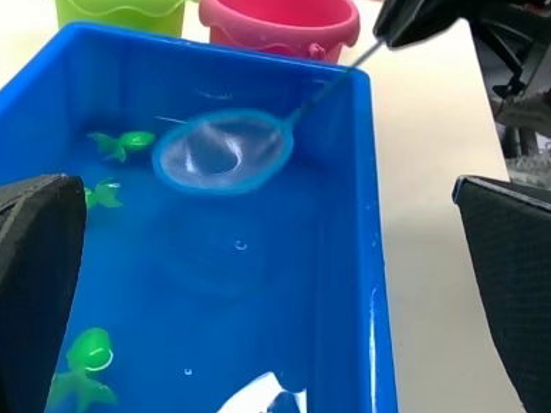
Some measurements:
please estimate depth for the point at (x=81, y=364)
21.1 cm
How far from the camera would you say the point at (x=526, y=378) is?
7.9 cm
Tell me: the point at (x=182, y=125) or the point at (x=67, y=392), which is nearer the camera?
the point at (x=67, y=392)
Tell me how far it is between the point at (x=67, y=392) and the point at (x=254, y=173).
16.0 cm
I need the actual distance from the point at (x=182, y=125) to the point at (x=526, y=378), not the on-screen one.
29.2 cm
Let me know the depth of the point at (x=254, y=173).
31.9 cm
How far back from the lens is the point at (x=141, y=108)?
35.0 cm
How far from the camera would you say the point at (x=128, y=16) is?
36.2 cm
